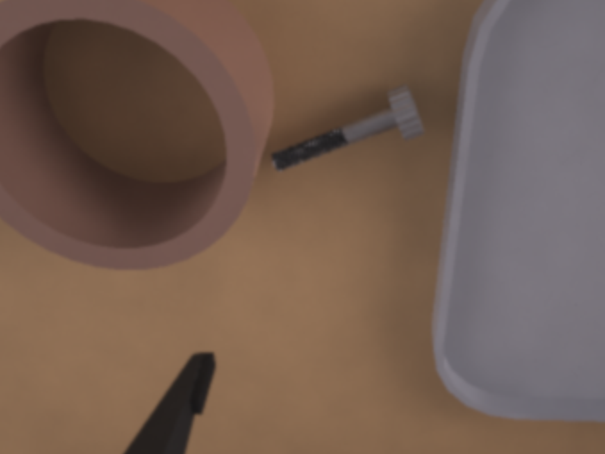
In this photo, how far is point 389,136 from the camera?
242 mm

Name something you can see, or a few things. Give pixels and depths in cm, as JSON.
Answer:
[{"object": "bolt", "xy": [356, 131], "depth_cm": 22.8}]

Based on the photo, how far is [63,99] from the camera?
24.5cm

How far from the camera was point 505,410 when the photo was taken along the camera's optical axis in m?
0.29

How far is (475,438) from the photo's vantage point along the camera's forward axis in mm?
325

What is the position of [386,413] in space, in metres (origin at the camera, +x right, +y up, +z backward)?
(0.043, -0.094, -0.320)

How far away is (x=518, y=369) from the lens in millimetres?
294

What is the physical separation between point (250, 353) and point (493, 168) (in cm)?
14.3

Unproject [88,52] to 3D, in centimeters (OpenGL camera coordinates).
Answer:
(-7.7, 6.3, -23.5)

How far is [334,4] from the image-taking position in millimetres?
218

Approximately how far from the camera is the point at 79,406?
33.2 centimetres

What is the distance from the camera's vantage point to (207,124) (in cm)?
24.5
